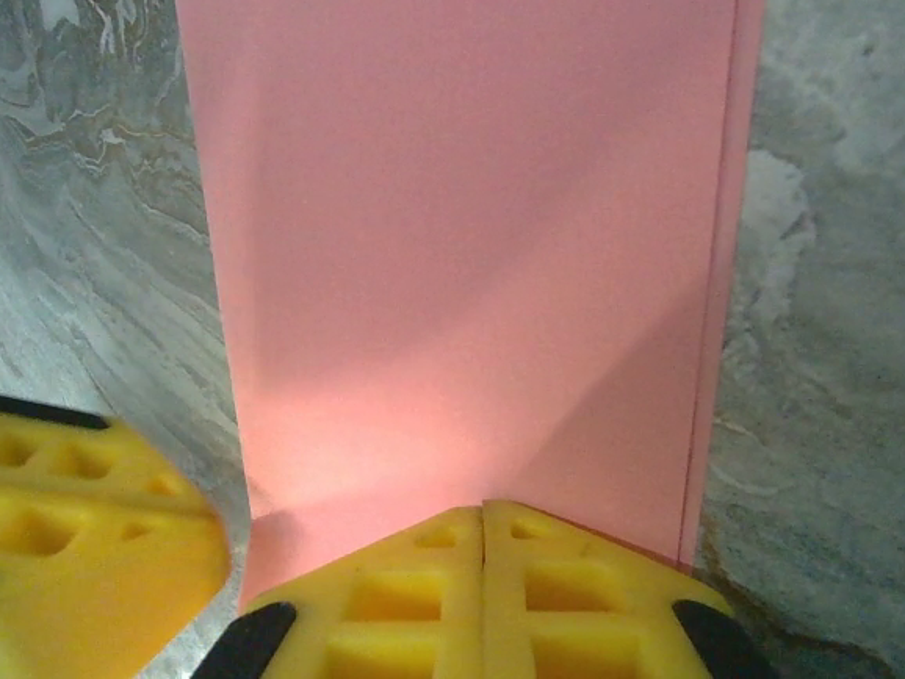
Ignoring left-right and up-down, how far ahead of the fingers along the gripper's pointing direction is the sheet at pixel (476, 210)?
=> Estimated 0.9cm.
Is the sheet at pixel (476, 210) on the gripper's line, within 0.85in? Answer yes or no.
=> no
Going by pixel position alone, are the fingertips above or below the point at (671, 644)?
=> The fingertips appear above the point at (671, 644) in the image.
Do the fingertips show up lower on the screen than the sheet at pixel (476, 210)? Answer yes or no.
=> Yes.
